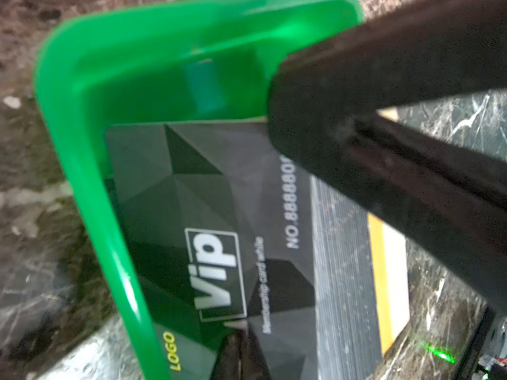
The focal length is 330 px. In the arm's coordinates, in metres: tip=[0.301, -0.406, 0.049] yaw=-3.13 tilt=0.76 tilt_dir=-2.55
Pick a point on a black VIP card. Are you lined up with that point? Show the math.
Black VIP card: pixel (208, 237)
Spot straight below the gripper: (178, 309)
Offset right in the picture ≈ -0.009 m (as if seen from straight overhead; perspective puts the point's pixel right of the landing spot)
Offset up in the picture ≈ 0.035 m
Picture right, in the arm's axes = (cos(yaw), sin(yaw)) = (cos(-3.13), sin(-3.13)) = (-1.000, -0.012)
Picture up, in the arm's axes = (-sin(yaw), cos(yaw)) = (0.012, -1.000)
Move = offset right * picture right + offset up * picture up = -0.009 * (-1.000, -0.012) + 0.035 * (0.012, -1.000) = (0.009, -0.035) m
Goal = tip + move = (0.301, -0.406) + (0.009, -0.035) = (0.310, -0.441) m
Length of the move = sqrt(0.009^2 + (-0.035)^2) = 0.036 m
Lined up (within 0.02 m)? 0.036 >= 0.02, so no
